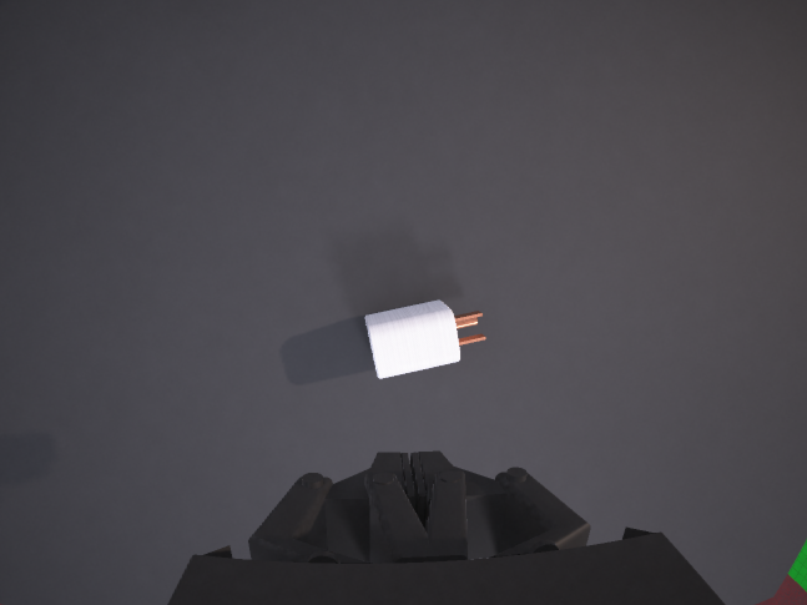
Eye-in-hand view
How much approach distance remains between the fingertips and the plug @ (417, 337)? [meters] Tell me briefly.
Roughly 0.112 metres.
Which side of the fingers is the spot at pixel (692, 241) on, and how far over? [meters] Tell me briefly.
0.207 metres to the right, roughly.
alignment move for the plug @ (417, 337)? [meters] Answer in a sentence.
It needs 0.013 metres to the right and 0.014 metres up.
How far do I shift left or right to line up with the spot at pixel (715, 293)? [meters] Answer in a sentence.
That's 0.236 metres to the right.
teleop check: sideways distance from claw to the spot at pixel (79, 364)? [meters] Tell me briefly.
Roughly 0.191 metres to the left.
